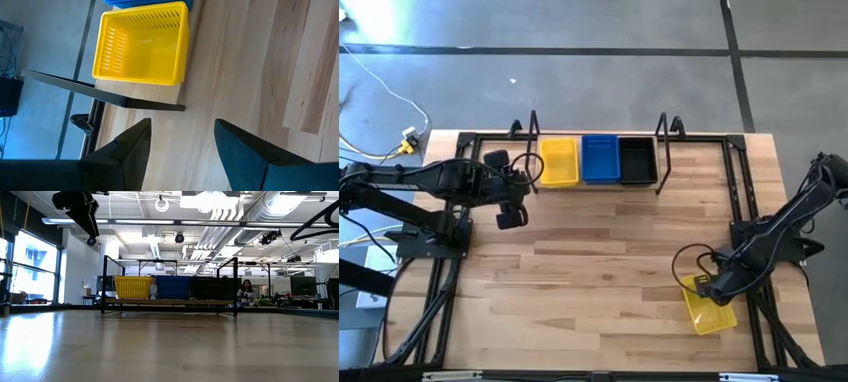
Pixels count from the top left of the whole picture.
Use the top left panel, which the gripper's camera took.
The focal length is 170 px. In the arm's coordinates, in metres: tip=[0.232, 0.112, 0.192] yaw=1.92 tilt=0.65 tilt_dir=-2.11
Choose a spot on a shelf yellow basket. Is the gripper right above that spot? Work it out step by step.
Shelf yellow basket: pixel (141, 45)
Going straight down, the gripper lands at: (229, 123)
Gap right in the picture ≈ -0.153 m
Gap up in the picture ≈ 0.154 m
Picture right, in the arm's axes = (cos(yaw), sin(yaw)) = (cos(1.92), sin(1.92)) = (-0.342, 0.940)
Picture up, in the arm's axes = (-sin(yaw), cos(yaw)) = (-0.940, -0.342)
Move = gap right * picture right + gap up * picture up = -0.153 * (-0.342, 0.940) + 0.154 * (-0.940, -0.342) = (-0.092, -0.196) m
Goal = tip + move = (0.232, 0.112) + (-0.092, -0.196) = (0.140, -0.084) m
Distance to move = sqrt((-0.092)^2 + (-0.196)^2) = 0.217 m
Lined up (within 0.02 m)? 0.217 >= 0.02, so no
